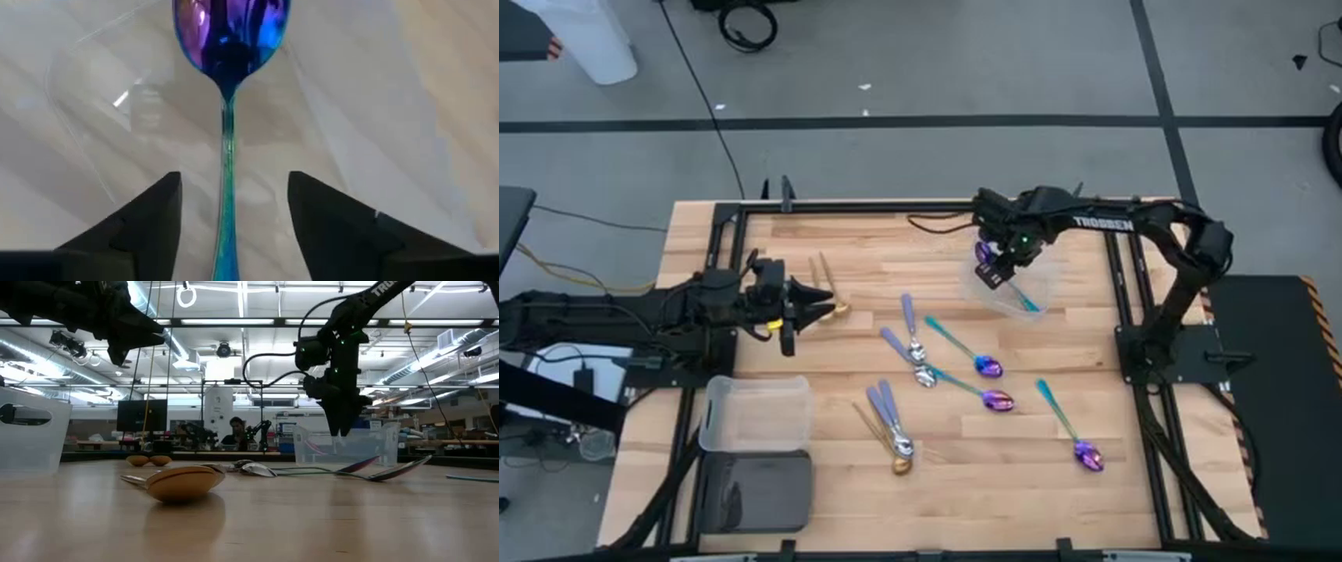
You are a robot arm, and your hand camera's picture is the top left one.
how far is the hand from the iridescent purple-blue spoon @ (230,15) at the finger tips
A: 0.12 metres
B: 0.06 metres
B
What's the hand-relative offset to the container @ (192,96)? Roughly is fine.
0.02 metres left, then 0.01 metres up, then 0.07 metres forward.
